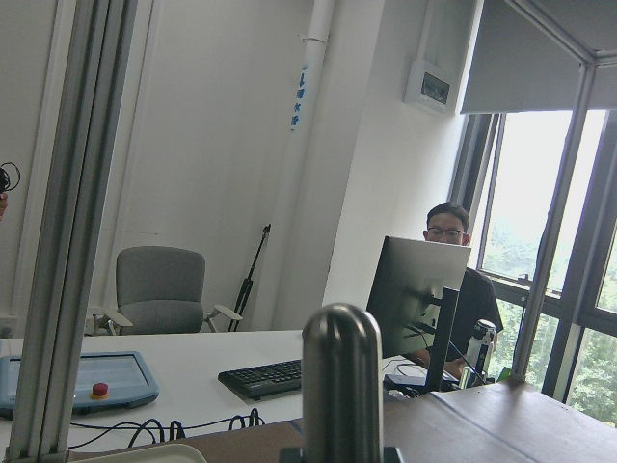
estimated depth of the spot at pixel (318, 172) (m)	2.57
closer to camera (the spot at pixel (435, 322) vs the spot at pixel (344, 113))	spot at pixel (435, 322)
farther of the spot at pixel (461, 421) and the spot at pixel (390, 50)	spot at pixel (390, 50)
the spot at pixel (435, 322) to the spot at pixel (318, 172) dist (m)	1.41
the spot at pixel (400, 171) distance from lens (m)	2.67
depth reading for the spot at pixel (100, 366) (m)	1.03
